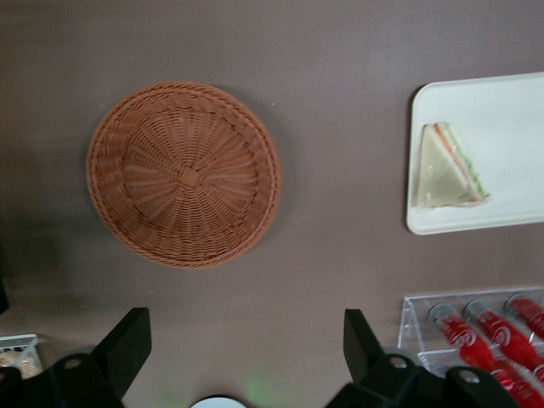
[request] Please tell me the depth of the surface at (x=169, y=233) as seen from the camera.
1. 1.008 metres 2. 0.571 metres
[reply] 2. 0.571 metres
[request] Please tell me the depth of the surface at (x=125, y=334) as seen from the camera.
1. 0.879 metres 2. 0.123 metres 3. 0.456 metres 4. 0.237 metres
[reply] 2. 0.123 metres
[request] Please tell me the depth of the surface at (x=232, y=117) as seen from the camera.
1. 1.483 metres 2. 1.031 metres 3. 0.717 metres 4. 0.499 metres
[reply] 4. 0.499 metres
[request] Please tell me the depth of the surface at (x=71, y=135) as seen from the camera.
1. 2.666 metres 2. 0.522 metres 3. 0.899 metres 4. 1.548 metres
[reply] 2. 0.522 metres
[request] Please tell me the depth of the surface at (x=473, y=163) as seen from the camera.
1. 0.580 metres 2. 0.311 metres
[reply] 1. 0.580 metres
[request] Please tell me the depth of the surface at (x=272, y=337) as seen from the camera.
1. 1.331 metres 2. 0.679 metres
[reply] 2. 0.679 metres
